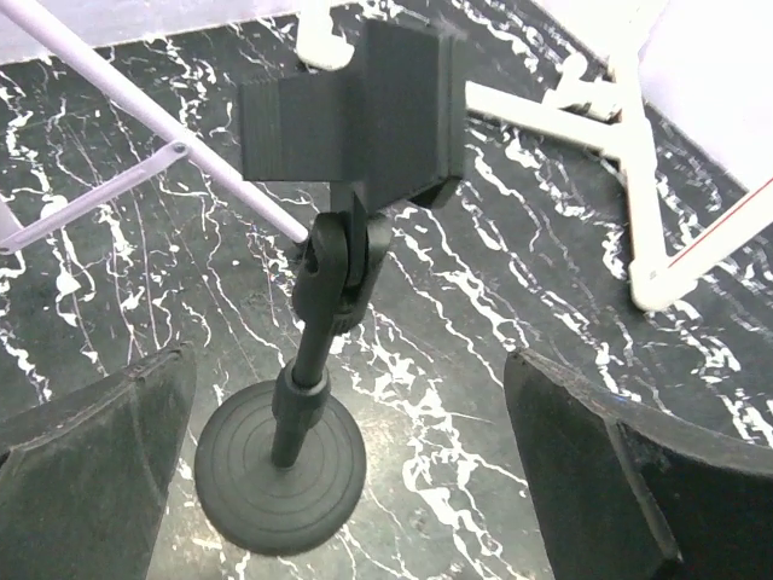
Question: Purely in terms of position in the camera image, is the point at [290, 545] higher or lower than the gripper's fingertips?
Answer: lower

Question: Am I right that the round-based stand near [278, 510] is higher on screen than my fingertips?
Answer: no

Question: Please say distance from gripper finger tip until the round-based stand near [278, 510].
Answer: 20.6 centimetres

